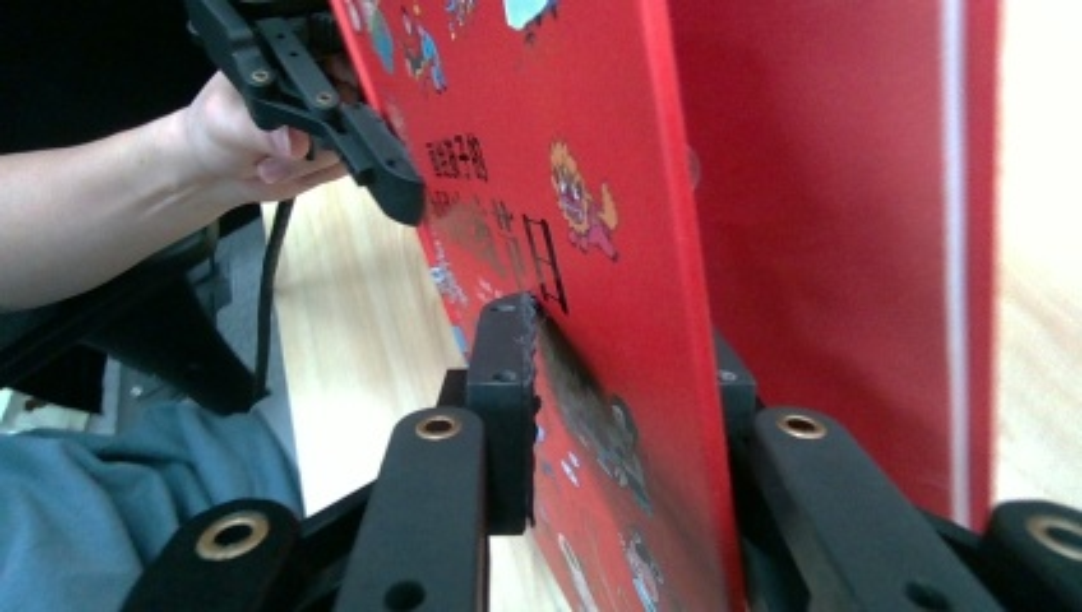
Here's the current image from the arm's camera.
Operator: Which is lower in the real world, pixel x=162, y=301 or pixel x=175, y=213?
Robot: pixel x=162, y=301
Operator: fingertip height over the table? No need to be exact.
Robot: 201 millimetres
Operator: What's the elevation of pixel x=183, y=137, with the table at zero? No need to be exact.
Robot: 169 millimetres
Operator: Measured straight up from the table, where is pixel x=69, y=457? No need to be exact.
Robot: 93 millimetres
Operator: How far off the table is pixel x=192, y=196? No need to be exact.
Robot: 136 millimetres
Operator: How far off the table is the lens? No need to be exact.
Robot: 299 millimetres
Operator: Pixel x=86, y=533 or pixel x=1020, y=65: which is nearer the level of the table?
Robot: pixel x=1020, y=65
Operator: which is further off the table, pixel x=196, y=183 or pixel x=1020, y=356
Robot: pixel x=196, y=183
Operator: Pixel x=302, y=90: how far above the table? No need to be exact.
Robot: 203 millimetres
